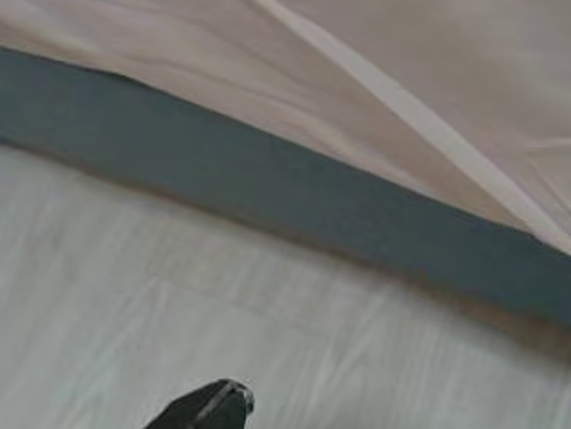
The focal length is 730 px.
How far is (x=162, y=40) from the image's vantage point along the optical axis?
0.355m

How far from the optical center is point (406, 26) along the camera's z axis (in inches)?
11.01

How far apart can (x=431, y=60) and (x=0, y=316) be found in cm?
48.9

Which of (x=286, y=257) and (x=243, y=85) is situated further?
(x=286, y=257)

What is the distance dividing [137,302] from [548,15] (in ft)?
1.493

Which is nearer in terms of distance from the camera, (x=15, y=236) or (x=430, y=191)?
(x=430, y=191)

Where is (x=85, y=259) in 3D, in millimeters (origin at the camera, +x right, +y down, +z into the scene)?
(-167, 39, 652)

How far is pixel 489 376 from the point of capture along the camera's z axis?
513 millimetres

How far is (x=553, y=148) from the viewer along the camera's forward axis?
28.1 centimetres

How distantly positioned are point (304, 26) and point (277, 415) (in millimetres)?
323

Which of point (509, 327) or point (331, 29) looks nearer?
point (331, 29)

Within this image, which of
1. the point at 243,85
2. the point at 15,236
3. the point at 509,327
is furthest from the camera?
the point at 15,236

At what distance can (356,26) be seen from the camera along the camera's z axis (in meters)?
0.297

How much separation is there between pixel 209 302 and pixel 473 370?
8.58 inches

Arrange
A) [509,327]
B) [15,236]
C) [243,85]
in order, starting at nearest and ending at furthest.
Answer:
1. [243,85]
2. [509,327]
3. [15,236]

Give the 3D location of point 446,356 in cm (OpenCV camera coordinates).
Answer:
(11.9, 10.5, 52.8)

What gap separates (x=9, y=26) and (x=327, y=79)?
188 millimetres

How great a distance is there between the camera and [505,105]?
28.0 centimetres

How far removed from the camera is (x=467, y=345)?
528 millimetres

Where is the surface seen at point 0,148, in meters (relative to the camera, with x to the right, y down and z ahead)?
(-0.260, -0.059, 0.736)

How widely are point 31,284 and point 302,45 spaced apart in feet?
1.393

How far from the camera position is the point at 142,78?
15.39 inches

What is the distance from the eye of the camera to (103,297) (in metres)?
0.630
